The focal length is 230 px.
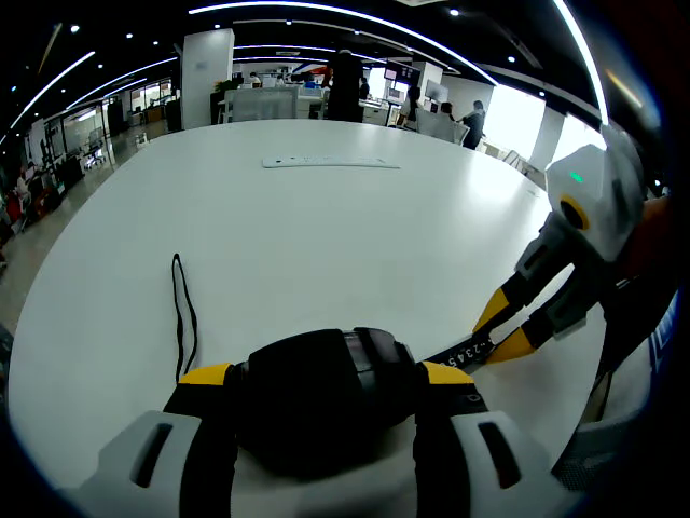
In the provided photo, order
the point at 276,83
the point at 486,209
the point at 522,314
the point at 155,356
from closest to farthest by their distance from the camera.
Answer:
the point at 155,356, the point at 522,314, the point at 486,209, the point at 276,83

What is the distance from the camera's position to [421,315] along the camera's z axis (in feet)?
0.62

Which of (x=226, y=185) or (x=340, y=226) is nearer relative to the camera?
(x=340, y=226)

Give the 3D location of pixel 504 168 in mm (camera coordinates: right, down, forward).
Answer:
(999, -559, 990)

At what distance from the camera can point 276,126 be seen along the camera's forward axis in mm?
674

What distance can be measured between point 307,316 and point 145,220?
0.900ft

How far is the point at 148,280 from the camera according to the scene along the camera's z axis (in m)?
0.17

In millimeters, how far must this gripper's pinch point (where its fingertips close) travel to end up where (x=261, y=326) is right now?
77

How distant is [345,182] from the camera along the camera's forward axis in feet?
1.20

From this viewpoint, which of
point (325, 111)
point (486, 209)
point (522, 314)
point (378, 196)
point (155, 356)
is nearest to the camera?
point (155, 356)

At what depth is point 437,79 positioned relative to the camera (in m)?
4.32

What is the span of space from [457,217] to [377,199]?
14.6cm

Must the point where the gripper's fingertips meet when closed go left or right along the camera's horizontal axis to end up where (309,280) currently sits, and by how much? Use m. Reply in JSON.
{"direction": "left", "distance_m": 0.027}

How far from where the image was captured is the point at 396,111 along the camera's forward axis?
288.9cm

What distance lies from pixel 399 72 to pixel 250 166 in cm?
378.5

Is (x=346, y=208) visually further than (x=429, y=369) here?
Yes

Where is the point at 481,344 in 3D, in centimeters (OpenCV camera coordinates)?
(12.7, 7.1, 16.0)

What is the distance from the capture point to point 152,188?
0.30 metres

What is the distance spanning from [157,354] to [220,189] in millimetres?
262

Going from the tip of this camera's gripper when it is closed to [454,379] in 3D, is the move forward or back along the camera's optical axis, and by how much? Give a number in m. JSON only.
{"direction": "back", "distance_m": 0.029}

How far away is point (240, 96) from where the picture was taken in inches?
43.99

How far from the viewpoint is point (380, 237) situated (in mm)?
264

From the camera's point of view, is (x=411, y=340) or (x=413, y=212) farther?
(x=413, y=212)

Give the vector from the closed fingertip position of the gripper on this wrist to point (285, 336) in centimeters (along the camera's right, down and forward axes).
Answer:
(-4.1, -0.4, 4.5)

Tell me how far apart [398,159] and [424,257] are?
0.39m

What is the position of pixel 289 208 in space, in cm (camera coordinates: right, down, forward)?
(-5.9, -7.0, 28.4)

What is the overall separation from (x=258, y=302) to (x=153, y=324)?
0.324 feet
